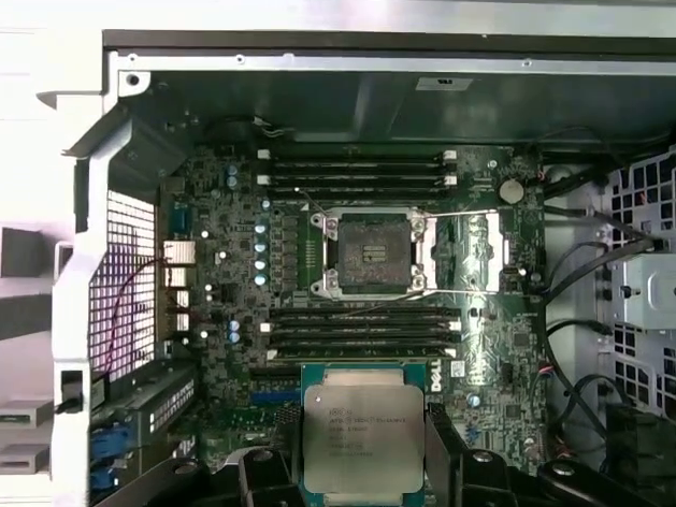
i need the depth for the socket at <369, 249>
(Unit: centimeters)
34.7 cm
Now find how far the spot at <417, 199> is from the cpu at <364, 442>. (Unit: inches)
9.3 in
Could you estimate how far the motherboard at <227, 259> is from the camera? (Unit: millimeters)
344 mm
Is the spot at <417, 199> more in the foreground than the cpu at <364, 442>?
no
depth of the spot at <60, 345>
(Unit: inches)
7.6 in
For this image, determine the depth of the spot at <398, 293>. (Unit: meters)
0.346 m
